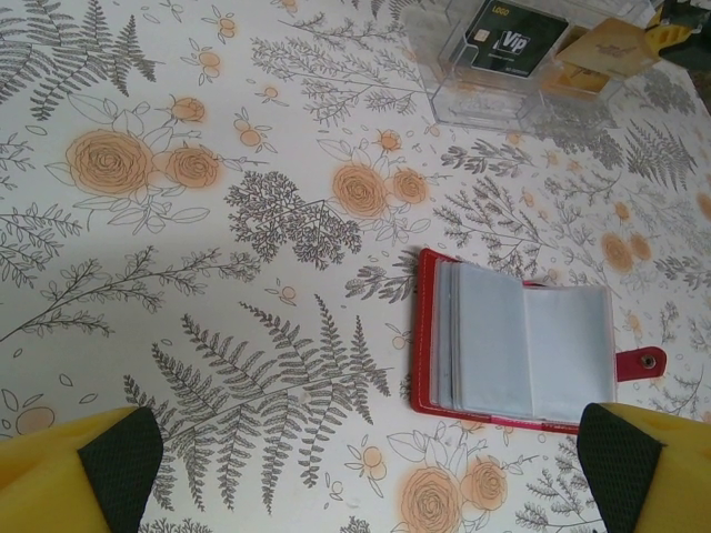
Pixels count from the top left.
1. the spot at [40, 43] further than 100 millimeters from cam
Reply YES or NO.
YES
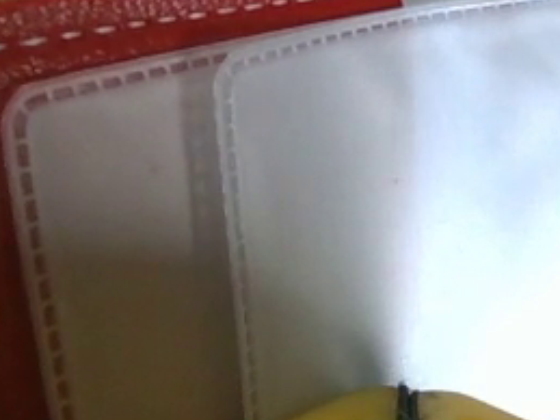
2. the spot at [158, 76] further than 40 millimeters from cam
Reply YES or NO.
YES
